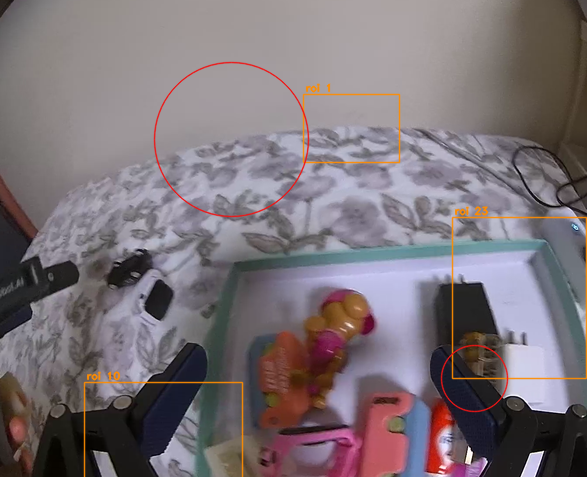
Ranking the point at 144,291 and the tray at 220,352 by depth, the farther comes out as the point at 144,291.
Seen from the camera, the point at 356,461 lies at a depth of 12 cm.
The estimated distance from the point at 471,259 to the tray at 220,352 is 22 cm.
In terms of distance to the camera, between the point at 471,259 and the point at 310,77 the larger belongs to the point at 310,77.
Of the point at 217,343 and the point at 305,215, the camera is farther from the point at 305,215.
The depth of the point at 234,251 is 27 cm.
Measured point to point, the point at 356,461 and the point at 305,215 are 23 cm apart.
